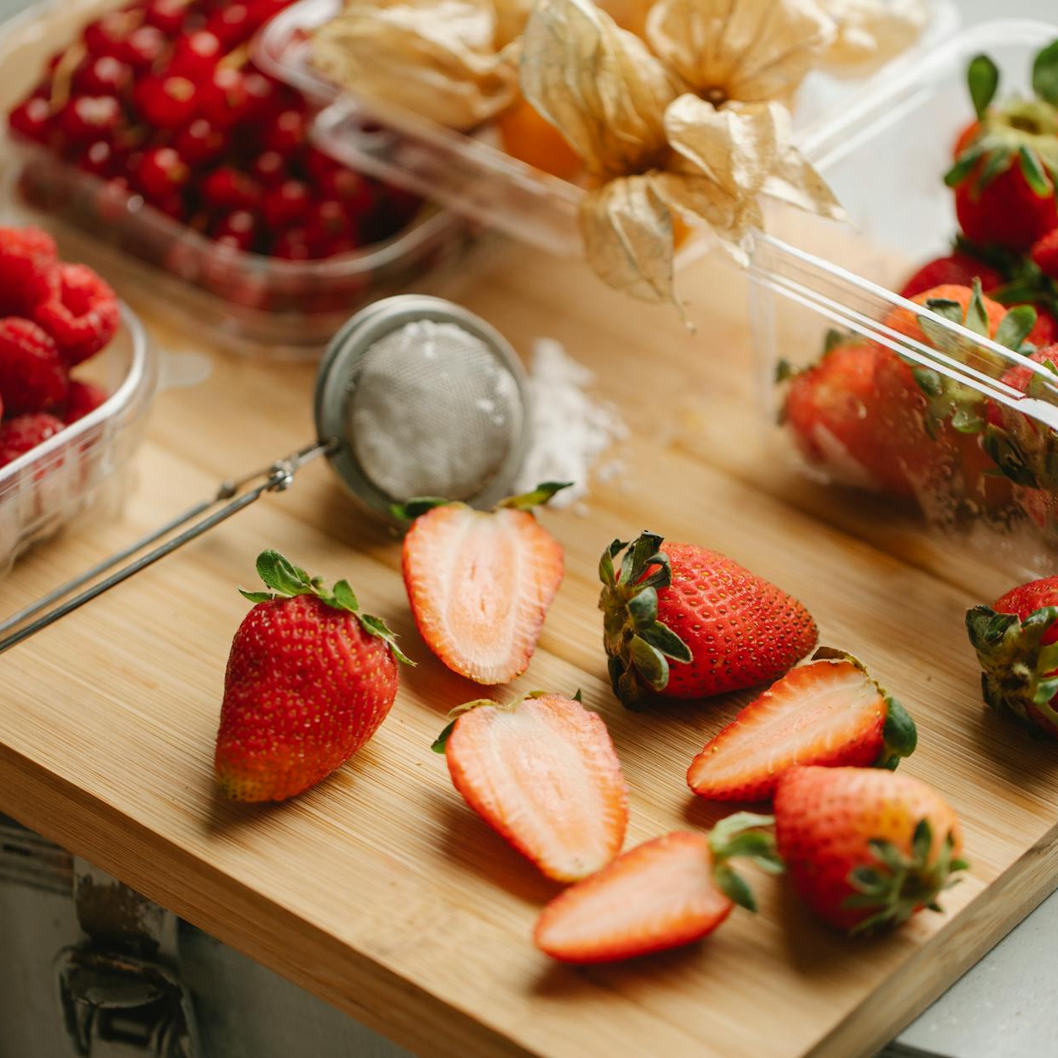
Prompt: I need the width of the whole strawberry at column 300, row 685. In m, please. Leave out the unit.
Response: 0.030

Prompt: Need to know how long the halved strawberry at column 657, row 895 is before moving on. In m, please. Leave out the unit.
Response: 0.044

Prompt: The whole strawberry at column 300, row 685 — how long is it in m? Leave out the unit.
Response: 0.043

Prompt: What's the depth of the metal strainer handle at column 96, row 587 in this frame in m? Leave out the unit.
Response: 0.487

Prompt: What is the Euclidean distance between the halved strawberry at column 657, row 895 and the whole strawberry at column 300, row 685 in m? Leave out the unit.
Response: 0.076

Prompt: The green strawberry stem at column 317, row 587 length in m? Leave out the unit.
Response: 0.034

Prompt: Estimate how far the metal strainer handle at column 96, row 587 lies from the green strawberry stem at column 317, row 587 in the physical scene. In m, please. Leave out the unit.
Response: 0.062

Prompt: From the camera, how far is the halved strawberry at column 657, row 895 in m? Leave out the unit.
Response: 0.417

